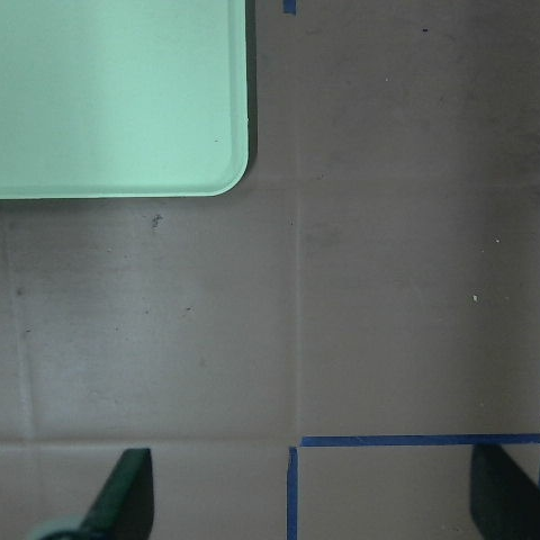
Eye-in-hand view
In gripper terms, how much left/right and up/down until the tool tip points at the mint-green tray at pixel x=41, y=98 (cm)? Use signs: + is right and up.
(-20.1, +17.4)

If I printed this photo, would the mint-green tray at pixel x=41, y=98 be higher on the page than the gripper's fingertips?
yes

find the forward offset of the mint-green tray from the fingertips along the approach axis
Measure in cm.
28.3

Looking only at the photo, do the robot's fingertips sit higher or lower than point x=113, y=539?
higher

